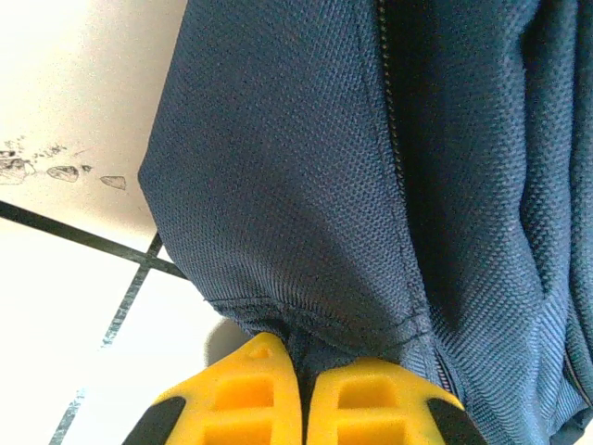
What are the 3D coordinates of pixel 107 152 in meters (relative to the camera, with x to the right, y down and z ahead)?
(-0.054, -0.021, 0.106)

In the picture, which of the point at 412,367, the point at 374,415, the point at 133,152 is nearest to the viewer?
the point at 374,415

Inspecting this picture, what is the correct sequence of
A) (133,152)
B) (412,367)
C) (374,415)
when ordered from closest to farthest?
(374,415) < (412,367) < (133,152)

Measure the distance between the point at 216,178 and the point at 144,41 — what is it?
0.179ft

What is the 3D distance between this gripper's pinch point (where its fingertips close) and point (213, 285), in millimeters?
29

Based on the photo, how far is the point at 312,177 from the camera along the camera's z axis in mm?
72

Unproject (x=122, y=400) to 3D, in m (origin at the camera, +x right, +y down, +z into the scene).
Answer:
(-0.059, 0.061, 0.125)

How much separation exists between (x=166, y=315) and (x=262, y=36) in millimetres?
98

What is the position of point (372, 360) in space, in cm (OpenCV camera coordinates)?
(1.7, 2.9, 7.8)

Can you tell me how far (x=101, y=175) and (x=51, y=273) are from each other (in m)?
0.031

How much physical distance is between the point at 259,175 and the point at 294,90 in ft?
0.061

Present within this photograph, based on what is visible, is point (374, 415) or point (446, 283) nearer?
point (374, 415)

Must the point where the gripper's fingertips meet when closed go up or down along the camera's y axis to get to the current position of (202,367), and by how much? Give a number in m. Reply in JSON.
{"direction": "down", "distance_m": 0.022}

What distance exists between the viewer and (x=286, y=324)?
0.287 feet

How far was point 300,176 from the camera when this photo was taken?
0.240 feet

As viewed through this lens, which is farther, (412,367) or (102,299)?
(102,299)

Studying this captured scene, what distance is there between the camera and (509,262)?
8.1 cm

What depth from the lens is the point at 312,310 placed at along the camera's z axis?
81mm

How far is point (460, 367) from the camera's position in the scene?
0.097 metres

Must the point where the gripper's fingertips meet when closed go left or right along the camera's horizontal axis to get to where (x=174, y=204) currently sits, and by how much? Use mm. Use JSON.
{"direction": "left", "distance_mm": 31}

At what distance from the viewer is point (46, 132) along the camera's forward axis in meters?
0.095

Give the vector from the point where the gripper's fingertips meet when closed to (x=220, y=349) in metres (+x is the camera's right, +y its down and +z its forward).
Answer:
(-0.031, 0.016, 0.053)

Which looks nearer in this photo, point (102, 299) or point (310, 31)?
point (310, 31)

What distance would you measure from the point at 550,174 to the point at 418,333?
0.046 metres

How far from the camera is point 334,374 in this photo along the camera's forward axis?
0.237 feet

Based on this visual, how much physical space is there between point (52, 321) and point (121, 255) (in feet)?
0.086

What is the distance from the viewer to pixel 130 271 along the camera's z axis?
11.7cm
